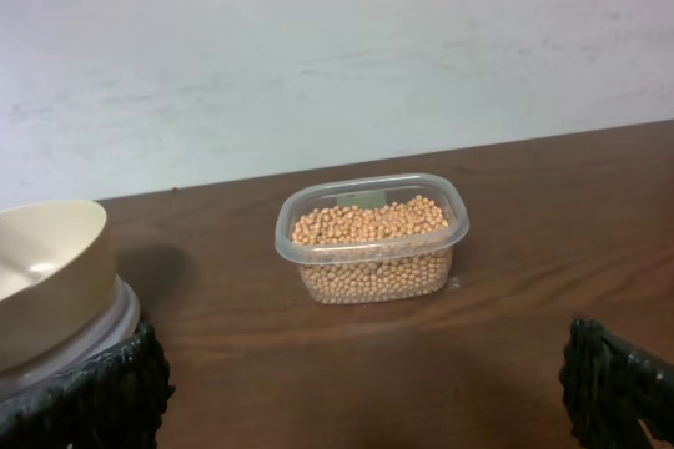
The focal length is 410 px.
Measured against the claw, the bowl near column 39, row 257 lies left.
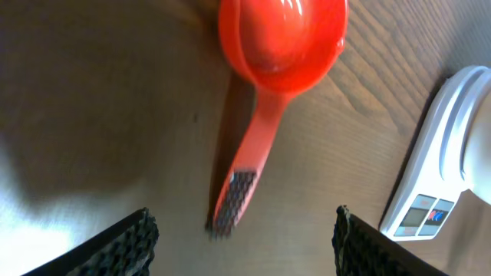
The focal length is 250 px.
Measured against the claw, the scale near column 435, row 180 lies right.
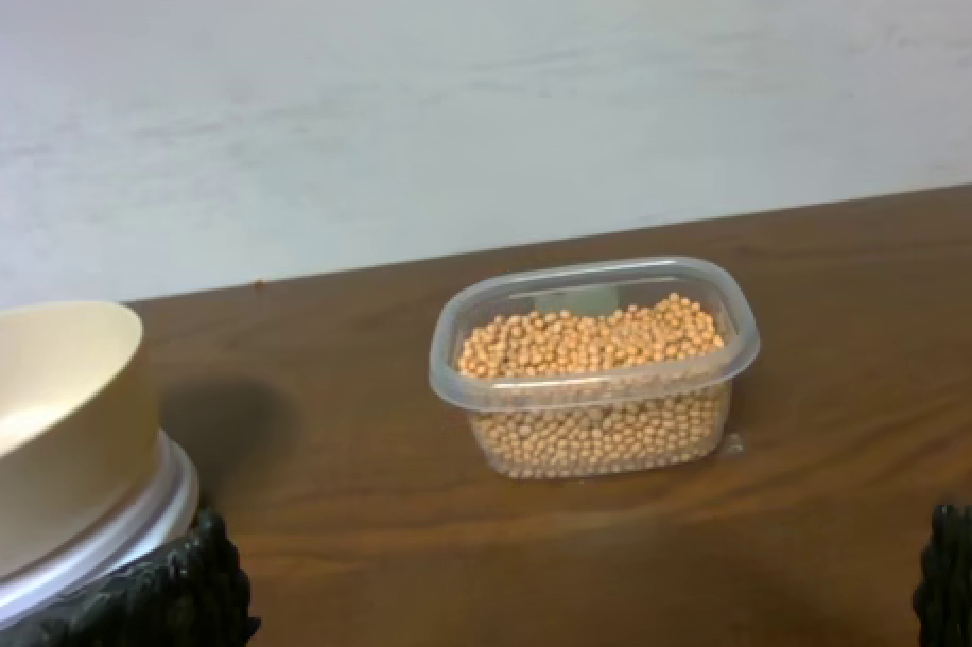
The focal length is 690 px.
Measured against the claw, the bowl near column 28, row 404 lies left.
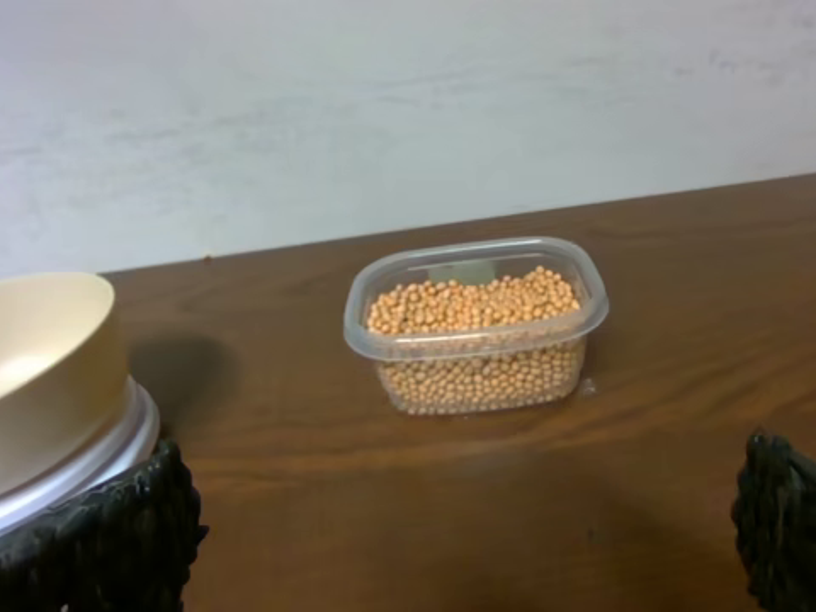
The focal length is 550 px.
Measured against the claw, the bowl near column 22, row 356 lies left.
